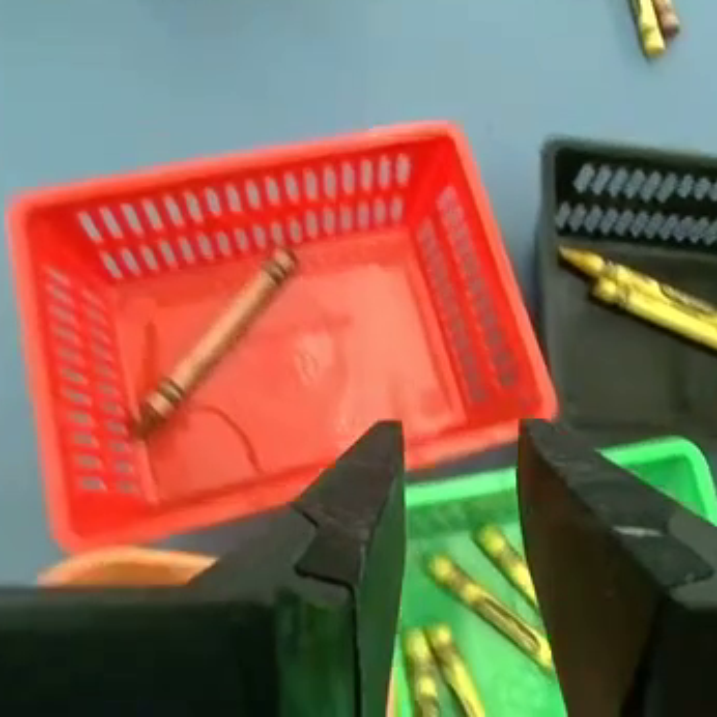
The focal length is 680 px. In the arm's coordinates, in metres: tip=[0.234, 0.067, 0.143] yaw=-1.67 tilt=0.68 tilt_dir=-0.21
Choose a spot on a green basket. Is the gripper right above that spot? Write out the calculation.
Green basket: at (454, 506)
Going straight down, the gripper lands at: (391, 513)
Gap right in the picture: about 0.017 m
Gap up in the picture: about 0.000 m
Picture right, in the arm's axes = (cos(yaw), sin(yaw)) = (cos(-1.67), sin(-1.67)) = (-0.099, -0.995)
Picture up, in the arm's axes = (-sin(yaw), cos(yaw)) = (0.995, -0.099)
Move = gap right * picture right + gap up * picture up = 0.017 * (-0.099, -0.995) + 0.000 * (0.995, -0.099) = (-0.002, -0.017) m
Goal = tip + move = (0.234, 0.067) + (-0.002, -0.017) = (0.232, 0.050) m
Length of the move = sqrt((-0.002)^2 + (-0.017)^2) = 0.017 m
Lined up (within 0.02 m)? 0.017 < 0.02, so yes
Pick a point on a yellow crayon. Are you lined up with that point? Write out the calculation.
Yellow crayon: at (612, 293)
Going straight down, the gripper lands at: (391, 513)
Gap right in the picture: about 0.092 m
Gap up in the picture: about 0.090 m
Picture right, in the arm's axes = (cos(yaw), sin(yaw)) = (cos(-1.67), sin(-1.67)) = (-0.099, -0.995)
Picture up, in the arm's axes = (-sin(yaw), cos(yaw)) = (0.995, -0.099)
Move = gap right * picture right + gap up * picture up = 0.092 * (-0.099, -0.995) + 0.090 * (0.995, -0.099) = (0.080, -0.100) m
Goal = tip + move = (0.234, 0.067) + (0.080, -0.100) = (0.314, -0.033) m
Length of the move = sqrt(0.080^2 + (-0.100)^2) = 0.128 m
Lined up (within 0.02 m)? 0.128 >= 0.02, so no
